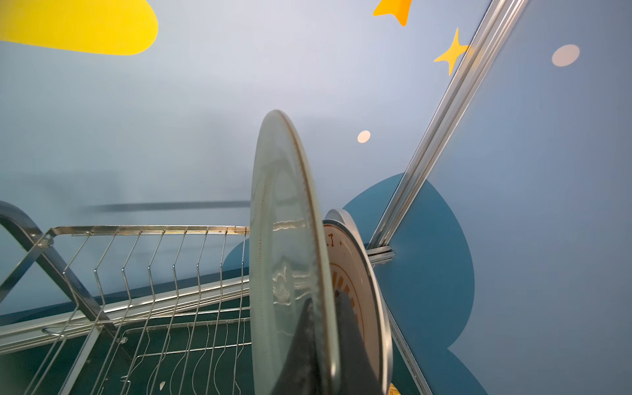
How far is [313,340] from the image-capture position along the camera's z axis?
69 mm

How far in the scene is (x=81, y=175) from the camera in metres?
0.288

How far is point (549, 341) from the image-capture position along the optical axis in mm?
329

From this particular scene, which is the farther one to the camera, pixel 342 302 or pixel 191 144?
pixel 191 144

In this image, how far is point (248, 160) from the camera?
359mm

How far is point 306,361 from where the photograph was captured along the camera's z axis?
0.061m

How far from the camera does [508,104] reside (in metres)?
0.358

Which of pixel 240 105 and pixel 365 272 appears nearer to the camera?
pixel 365 272

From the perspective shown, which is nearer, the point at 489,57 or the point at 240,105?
the point at 240,105

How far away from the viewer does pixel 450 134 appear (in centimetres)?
44.9

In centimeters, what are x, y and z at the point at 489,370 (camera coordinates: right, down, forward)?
(31.5, 32.7, 40.9)

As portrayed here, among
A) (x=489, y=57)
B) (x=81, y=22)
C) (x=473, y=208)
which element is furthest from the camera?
(x=473, y=208)

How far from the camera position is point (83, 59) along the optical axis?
0.223m

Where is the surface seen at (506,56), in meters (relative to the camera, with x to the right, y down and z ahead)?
(0.304, -0.186, 0.356)

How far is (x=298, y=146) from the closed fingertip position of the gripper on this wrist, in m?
0.065

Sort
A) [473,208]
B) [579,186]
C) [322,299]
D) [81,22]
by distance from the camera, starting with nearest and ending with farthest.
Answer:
[322,299] < [81,22] < [579,186] < [473,208]

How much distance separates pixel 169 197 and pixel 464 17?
1.748ft

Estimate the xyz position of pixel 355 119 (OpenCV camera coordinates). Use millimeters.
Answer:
(67, -100, 386)

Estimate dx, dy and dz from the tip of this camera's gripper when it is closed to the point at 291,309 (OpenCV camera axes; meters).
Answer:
(-0.016, 0.029, 0.051)

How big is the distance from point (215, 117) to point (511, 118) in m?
0.454

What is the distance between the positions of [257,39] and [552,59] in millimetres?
402

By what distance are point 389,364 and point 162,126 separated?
334 millimetres

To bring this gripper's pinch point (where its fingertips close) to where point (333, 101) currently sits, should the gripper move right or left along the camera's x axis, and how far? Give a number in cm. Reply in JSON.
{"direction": "right", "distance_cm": 2.6}

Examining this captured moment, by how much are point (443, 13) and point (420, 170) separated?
0.278 m

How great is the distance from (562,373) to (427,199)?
309mm

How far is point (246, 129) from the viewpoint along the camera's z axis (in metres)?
0.327

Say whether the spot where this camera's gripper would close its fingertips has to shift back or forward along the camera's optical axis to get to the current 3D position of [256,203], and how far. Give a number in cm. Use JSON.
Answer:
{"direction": "forward", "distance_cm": 11.5}
